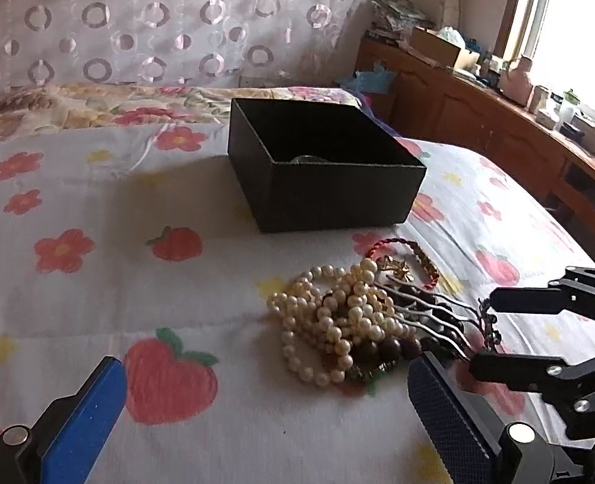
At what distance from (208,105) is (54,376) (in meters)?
1.147

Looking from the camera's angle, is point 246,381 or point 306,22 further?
point 306,22

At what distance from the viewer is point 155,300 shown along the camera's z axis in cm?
19.1

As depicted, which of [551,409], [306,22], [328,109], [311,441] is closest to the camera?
[311,441]

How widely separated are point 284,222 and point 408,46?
1.976m

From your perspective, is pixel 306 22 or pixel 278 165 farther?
pixel 306 22

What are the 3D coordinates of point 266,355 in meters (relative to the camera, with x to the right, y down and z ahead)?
(-0.015, 0.058, 0.179)

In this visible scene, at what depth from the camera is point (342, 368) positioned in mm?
172

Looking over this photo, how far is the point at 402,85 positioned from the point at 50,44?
1.919 m

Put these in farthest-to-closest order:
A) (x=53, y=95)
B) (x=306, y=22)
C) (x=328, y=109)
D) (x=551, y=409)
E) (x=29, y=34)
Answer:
(x=306, y=22) > (x=29, y=34) > (x=53, y=95) > (x=328, y=109) > (x=551, y=409)

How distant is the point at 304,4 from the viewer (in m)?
1.782

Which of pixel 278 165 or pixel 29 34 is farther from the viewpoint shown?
pixel 29 34

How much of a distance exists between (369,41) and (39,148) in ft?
7.142

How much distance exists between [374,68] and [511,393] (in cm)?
213.3

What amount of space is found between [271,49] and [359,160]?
190.0cm

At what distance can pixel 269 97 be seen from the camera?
1286mm

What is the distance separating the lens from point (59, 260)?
19.5 centimetres

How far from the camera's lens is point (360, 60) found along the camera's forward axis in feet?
6.895

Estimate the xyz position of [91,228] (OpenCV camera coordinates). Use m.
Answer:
(-0.142, -0.010, 0.224)

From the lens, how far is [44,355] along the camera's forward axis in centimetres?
14.5

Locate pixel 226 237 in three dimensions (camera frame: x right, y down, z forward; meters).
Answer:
(-0.048, -0.003, 0.244)

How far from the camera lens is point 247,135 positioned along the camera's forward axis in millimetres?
268

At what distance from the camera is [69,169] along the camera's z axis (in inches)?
10.79
